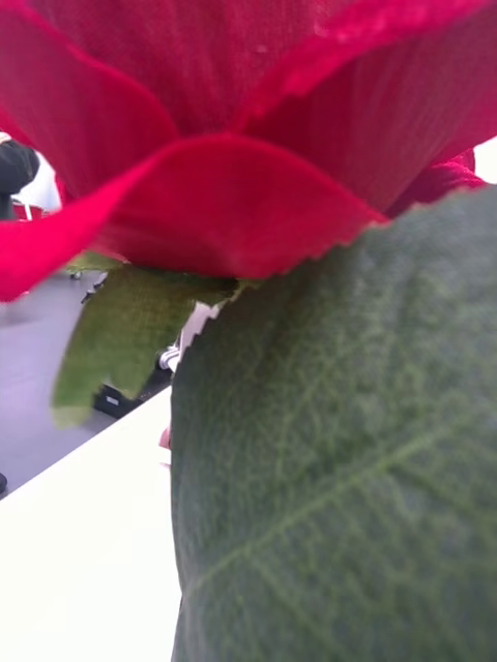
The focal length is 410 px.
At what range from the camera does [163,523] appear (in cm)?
62.0

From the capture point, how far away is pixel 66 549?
1.781 ft

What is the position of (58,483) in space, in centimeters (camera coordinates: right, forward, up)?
(-30.8, 66.1, -25.1)

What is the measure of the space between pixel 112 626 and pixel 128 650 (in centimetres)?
3.5

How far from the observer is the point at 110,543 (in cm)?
56.5

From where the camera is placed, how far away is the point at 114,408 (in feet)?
7.604

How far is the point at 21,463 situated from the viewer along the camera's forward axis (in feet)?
5.944

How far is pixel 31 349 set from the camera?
3028mm

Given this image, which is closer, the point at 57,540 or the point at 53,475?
the point at 57,540

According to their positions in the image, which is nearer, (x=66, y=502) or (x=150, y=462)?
(x=66, y=502)

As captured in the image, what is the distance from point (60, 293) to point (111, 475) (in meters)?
4.426

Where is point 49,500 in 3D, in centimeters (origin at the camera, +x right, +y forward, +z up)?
(-30.4, 62.3, -26.2)

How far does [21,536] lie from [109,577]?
14.1cm

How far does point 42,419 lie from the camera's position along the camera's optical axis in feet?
7.155

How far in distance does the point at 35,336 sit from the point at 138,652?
3.256 meters

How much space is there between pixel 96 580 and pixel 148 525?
11.5cm

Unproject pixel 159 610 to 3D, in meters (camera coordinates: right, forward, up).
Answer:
(-0.104, 0.485, -0.338)

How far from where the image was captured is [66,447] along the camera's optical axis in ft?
6.582

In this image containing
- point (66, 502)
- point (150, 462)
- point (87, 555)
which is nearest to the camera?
point (87, 555)

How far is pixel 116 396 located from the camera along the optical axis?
7.571 feet

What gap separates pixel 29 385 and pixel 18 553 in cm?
223.5

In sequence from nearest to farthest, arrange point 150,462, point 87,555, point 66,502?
point 87,555 < point 66,502 < point 150,462
